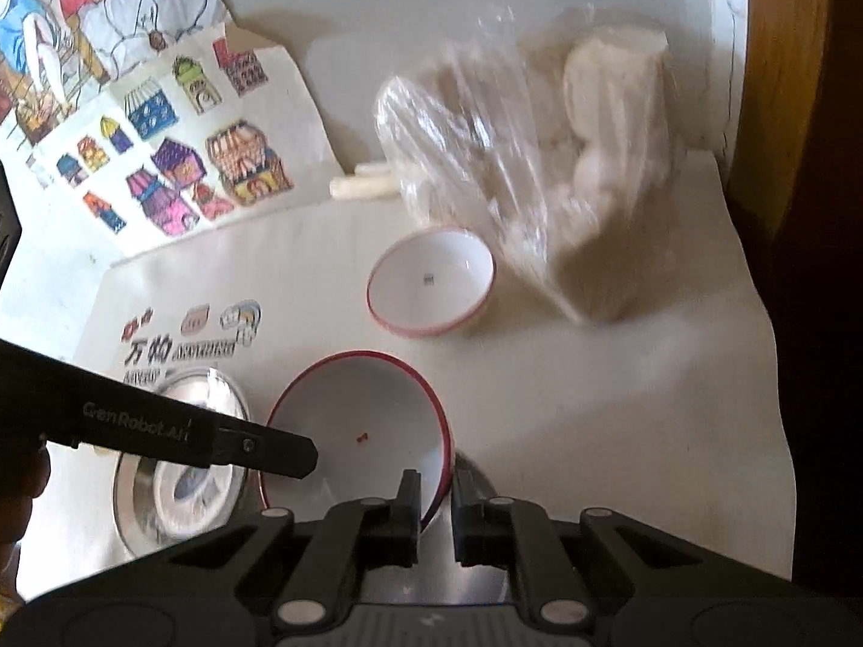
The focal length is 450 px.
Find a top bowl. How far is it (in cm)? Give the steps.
Pixel: (433, 280)
Endpoints: (368, 307), (492, 258)
Apparent size = sqrt((492 - 368)^2 + (307 - 258)^2) = 133 px
Real size ≈ 9.0 cm
Depth = focal length * real size / apparent size = 450 * 9.0 / 133 = 30.5 cm
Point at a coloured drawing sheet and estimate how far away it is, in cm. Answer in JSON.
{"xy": [208, 135], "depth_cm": 36.6}
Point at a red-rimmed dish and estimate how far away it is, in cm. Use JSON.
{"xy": [375, 422], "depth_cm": 17.1}
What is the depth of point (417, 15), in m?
0.263
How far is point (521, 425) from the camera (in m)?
0.256
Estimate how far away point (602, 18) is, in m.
0.229
